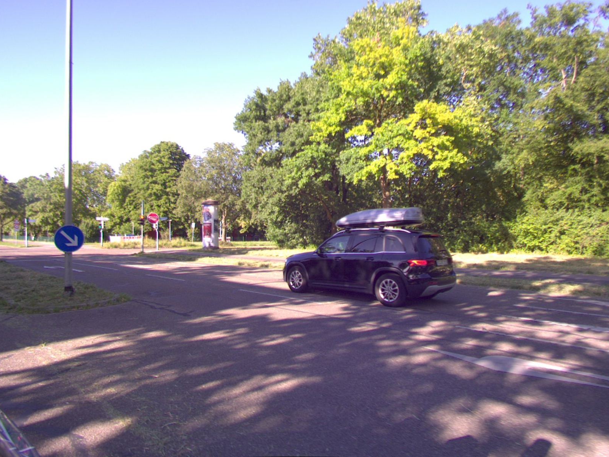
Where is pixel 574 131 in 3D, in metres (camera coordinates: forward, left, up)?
(21.02, -14.69, 5.15)

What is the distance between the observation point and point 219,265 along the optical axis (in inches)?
823

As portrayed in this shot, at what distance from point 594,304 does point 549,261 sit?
9802mm

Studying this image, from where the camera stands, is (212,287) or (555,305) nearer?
(555,305)

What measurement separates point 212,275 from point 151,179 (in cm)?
5864

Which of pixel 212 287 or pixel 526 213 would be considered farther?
pixel 526 213

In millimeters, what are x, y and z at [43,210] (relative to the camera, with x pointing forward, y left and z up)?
(62689, 43735, 2866)

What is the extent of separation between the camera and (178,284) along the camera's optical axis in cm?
1134

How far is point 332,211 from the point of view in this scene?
2958 centimetres

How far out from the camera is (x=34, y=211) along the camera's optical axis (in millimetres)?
62921

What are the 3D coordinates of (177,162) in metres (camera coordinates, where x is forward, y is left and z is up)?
(67.59, 22.82, 11.52)

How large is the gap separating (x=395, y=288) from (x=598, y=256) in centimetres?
1657

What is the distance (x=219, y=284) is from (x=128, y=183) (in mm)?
65403

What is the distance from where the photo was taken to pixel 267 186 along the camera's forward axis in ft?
76.2

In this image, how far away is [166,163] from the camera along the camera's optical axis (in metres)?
65.0

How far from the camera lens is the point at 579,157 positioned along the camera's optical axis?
73.3 ft

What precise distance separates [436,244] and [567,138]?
18.8 metres

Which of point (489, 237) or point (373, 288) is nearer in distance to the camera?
point (373, 288)

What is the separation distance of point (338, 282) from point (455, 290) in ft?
8.86

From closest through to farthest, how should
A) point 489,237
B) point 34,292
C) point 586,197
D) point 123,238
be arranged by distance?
point 34,292 → point 586,197 → point 489,237 → point 123,238

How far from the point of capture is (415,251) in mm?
7883

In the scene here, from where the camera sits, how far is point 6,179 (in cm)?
6593

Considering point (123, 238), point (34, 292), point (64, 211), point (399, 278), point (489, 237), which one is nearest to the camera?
point (399, 278)
